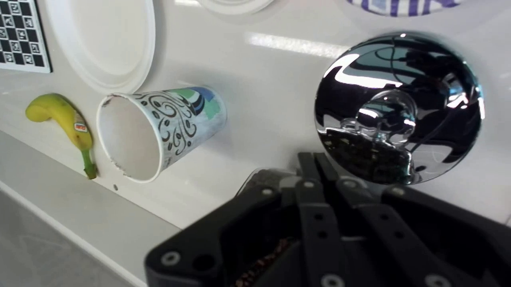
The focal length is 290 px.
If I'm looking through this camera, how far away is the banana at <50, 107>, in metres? Roughly 0.496 metres from the viewpoint.
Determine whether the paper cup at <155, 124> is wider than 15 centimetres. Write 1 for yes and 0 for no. 0
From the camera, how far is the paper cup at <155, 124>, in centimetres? The camera is 24.6 centimetres from the paper cup at <155, 124>.
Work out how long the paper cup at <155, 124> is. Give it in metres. Best guess, 0.116 metres.
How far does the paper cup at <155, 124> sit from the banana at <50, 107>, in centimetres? roughly 36.7 centimetres
